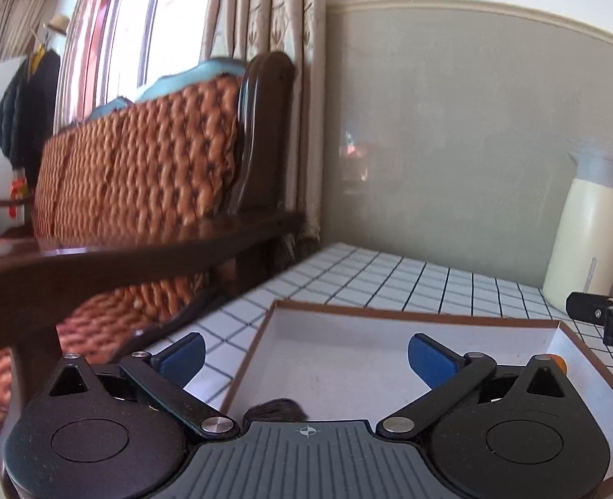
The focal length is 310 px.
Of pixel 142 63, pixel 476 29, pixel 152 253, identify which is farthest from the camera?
pixel 142 63

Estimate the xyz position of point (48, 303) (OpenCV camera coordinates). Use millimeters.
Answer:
(-243, 47, 213)

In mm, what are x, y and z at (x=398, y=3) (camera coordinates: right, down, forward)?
(199, -539, 494)

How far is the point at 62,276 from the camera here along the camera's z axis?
0.23m

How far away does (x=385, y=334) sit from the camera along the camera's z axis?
0.29 m

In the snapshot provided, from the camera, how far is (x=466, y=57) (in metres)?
0.47

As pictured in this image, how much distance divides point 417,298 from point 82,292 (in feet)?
1.40

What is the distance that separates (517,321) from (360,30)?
638 mm

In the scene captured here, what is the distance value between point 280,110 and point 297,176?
14.7 cm

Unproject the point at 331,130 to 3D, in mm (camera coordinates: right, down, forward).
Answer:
(55, -262, 648)

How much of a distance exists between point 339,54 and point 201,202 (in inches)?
17.46

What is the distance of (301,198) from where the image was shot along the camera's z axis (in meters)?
0.67

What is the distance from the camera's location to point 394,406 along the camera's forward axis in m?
0.22

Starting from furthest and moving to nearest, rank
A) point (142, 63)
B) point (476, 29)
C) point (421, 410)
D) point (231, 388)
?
point (142, 63), point (476, 29), point (231, 388), point (421, 410)

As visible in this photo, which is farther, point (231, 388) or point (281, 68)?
point (281, 68)

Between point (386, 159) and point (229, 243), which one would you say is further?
point (386, 159)

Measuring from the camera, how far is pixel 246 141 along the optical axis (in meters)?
0.55

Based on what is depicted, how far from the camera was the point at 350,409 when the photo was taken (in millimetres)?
219

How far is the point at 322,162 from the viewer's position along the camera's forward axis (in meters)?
0.65

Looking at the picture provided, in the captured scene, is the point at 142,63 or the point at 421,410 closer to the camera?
the point at 421,410

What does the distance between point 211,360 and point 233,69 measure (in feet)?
1.99

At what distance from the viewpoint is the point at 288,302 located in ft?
0.97

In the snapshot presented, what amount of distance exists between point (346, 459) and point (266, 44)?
29.57 inches
